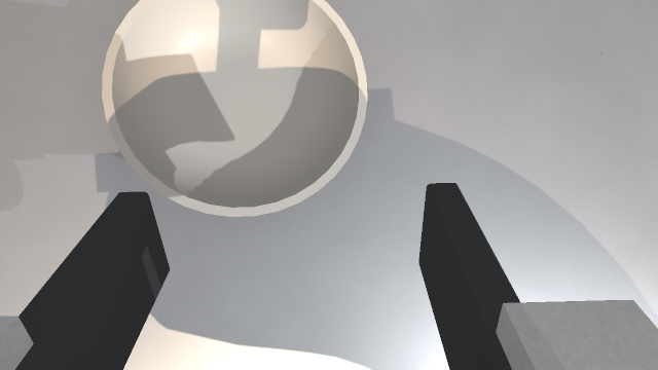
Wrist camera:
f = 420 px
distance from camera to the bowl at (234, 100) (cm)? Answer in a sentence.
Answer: The distance between the lens and the bowl at (234, 100) is 15.9 centimeters.
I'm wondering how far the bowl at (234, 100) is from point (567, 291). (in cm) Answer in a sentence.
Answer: In the real scene, point (567, 291) and the bowl at (234, 100) are separated by 15.4 centimeters, point to point.
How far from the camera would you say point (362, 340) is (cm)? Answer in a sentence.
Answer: Looking through the camera, point (362, 340) is about 15.9 centimeters away.
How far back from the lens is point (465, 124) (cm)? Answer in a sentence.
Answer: Point (465, 124) sits 17.5 centimeters from the camera.
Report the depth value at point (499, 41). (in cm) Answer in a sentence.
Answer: The range from the camera to point (499, 41) is 18.2 centimeters.
